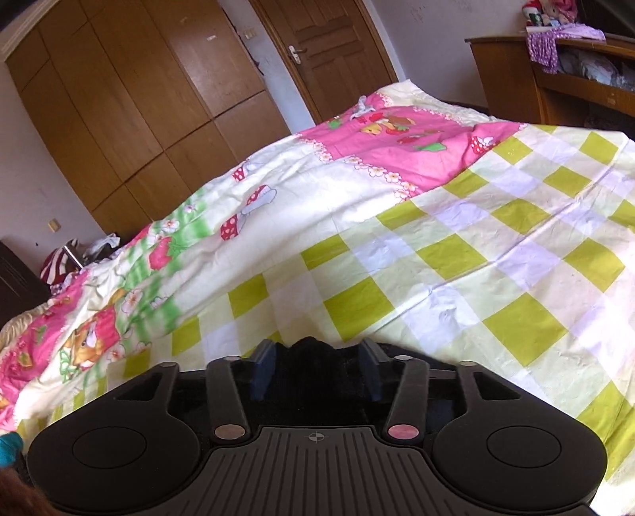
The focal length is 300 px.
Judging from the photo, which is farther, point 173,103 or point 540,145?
point 173,103

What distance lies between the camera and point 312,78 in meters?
2.053

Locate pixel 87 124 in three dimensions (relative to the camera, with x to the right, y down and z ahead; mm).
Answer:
(-1610, -1053, 1388)

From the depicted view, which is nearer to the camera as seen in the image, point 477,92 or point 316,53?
point 477,92

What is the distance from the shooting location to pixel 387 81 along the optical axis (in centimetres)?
218.3

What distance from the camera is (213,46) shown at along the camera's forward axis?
1.371 meters

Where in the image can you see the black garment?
(313, 369)

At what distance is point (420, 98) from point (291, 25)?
1859mm

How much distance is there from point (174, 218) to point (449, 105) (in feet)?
2.733

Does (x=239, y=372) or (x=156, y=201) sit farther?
(x=156, y=201)

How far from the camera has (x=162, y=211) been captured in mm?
1901

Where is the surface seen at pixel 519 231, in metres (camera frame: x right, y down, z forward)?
(0.208, -0.046, 0.253)

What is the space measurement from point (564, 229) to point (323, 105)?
242.6cm

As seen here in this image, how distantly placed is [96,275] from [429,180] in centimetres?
113.7

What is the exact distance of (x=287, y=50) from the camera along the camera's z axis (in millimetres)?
1874

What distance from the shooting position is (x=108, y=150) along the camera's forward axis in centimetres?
154.8

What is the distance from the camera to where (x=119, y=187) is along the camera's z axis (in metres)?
1.719

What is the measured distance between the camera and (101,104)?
4.422 ft
